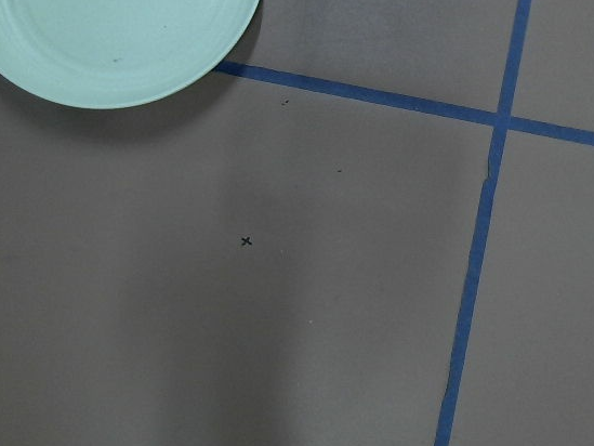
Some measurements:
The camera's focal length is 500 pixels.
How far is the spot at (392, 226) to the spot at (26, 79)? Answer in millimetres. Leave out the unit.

277

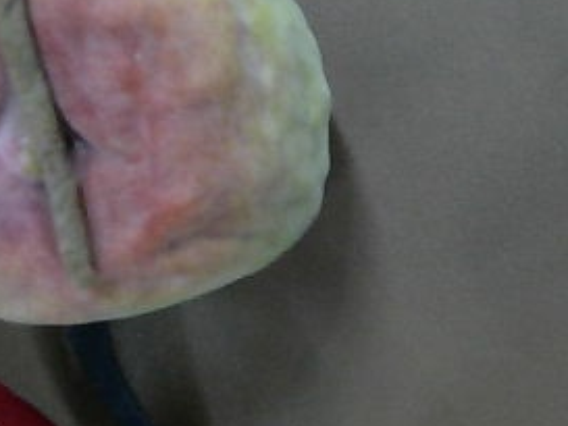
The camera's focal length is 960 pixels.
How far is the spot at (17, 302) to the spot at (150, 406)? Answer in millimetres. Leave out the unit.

65

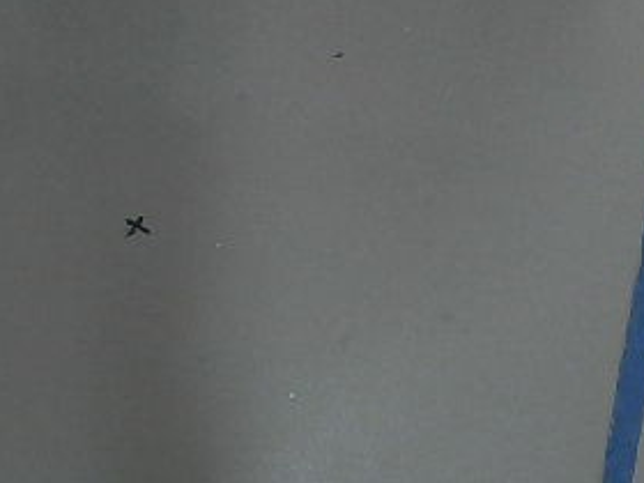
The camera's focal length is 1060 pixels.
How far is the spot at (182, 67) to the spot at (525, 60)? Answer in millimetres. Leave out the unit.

109

